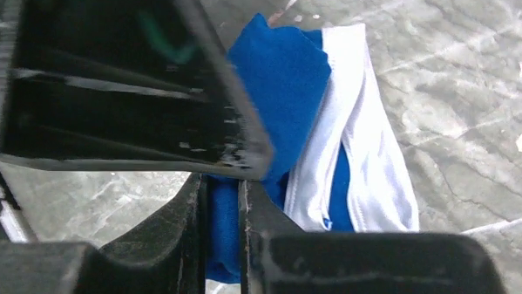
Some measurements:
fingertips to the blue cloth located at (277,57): 5.2cm
